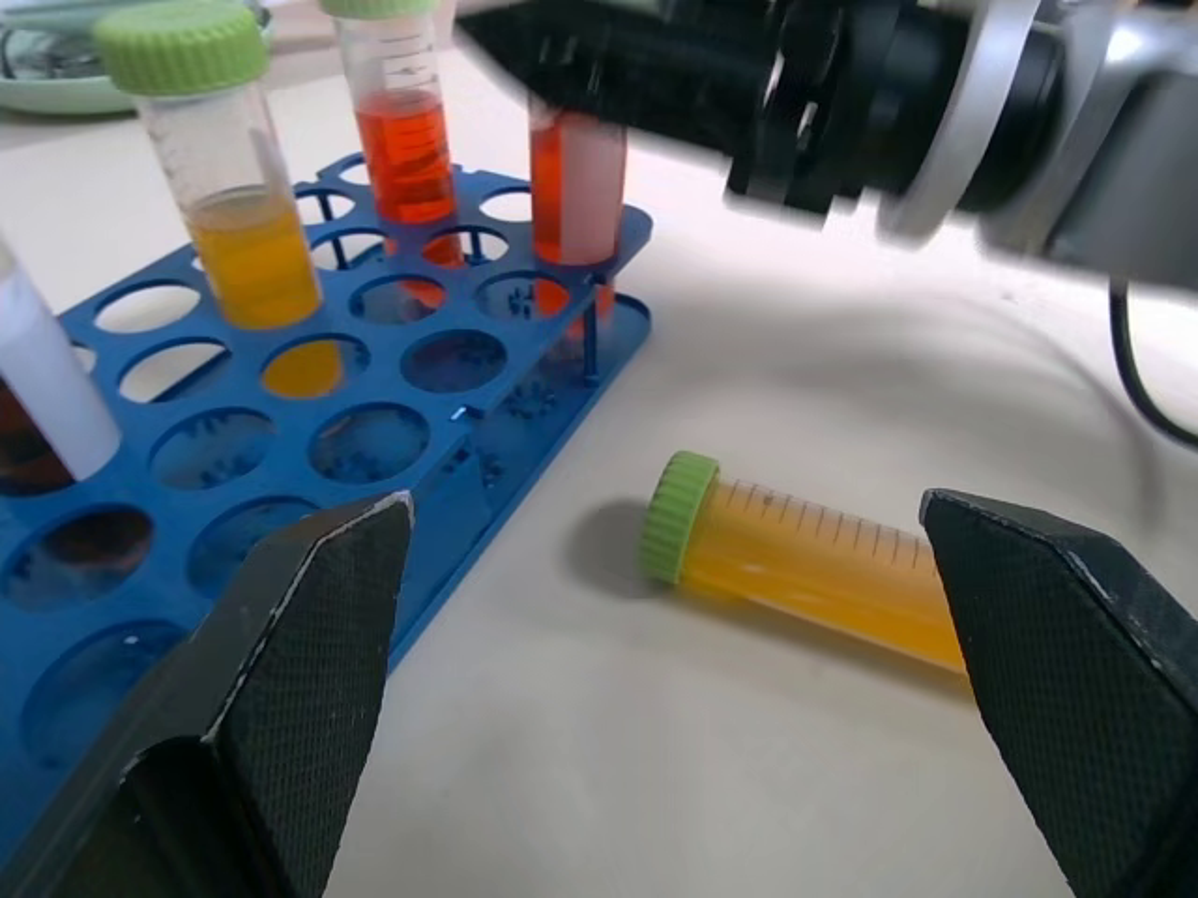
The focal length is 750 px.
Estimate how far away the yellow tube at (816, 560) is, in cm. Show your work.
True size ≈ 2.7 cm
Edges: (796, 615), (835, 511)
Apparent size = √((835 − 796)² + (615 − 511)²) = 111 px
Distance = focal length × true size / apparent size = 750 × 2.7 / 111 = 18.2 cm
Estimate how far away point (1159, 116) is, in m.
0.153
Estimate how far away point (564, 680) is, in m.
0.176
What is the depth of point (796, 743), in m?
0.165
